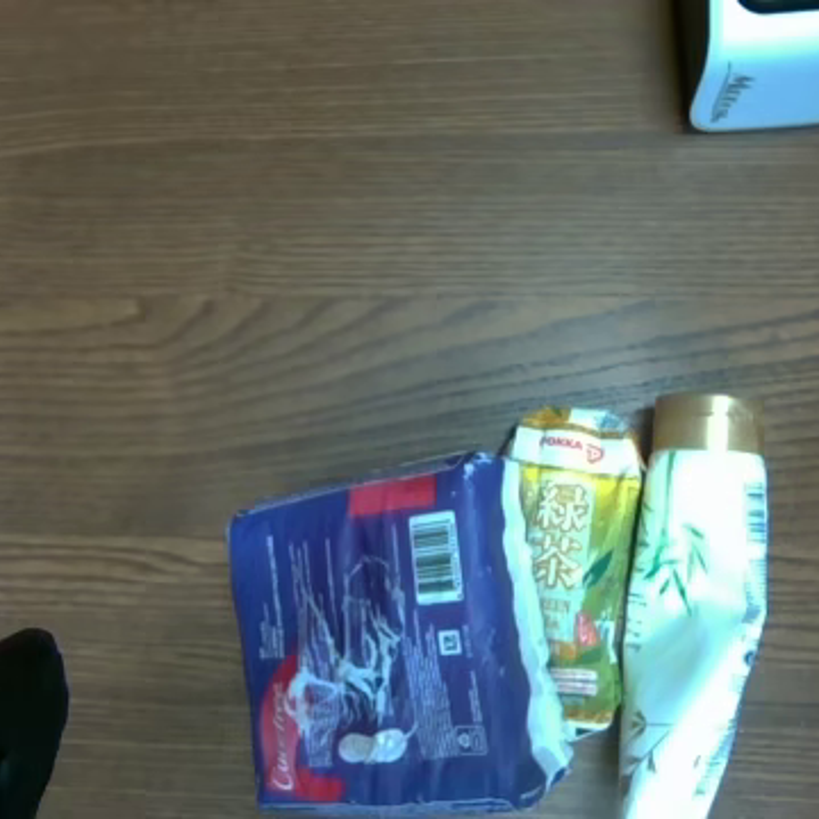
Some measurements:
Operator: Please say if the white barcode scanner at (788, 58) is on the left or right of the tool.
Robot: right
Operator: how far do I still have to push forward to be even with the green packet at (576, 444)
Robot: about 21.8 cm
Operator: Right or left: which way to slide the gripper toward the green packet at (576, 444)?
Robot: right
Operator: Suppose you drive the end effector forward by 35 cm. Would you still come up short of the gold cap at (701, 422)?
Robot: nope
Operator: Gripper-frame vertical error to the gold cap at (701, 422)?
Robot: down: 7.2 cm
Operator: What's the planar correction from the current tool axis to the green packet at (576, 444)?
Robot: right: 6.1 cm and down: 8.6 cm
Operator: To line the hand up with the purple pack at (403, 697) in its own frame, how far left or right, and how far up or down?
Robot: left: 1.3 cm and down: 13.9 cm
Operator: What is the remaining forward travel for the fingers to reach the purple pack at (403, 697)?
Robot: about 12.5 cm
